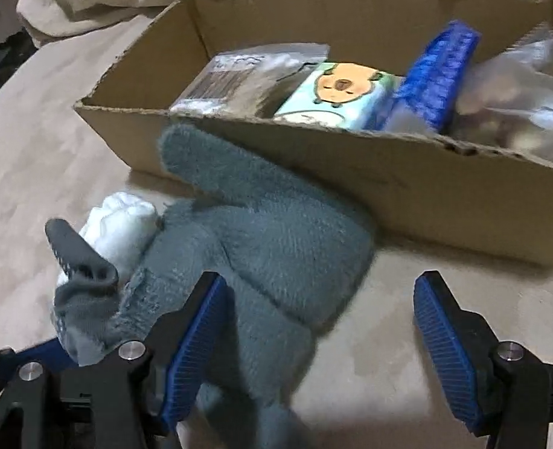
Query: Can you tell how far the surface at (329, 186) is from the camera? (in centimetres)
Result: around 13.8 cm
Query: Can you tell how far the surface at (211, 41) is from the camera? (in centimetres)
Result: around 25.4 cm
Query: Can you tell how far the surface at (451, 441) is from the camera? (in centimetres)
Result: around 11.1 cm
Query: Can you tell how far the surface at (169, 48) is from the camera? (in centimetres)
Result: around 22.9 cm
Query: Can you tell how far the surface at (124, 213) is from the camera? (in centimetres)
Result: around 16.3 cm
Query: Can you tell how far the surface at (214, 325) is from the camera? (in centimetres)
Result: around 10.8 cm
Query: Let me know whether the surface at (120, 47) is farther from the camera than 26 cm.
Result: yes
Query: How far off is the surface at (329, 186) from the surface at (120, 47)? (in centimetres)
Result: around 36.2 cm
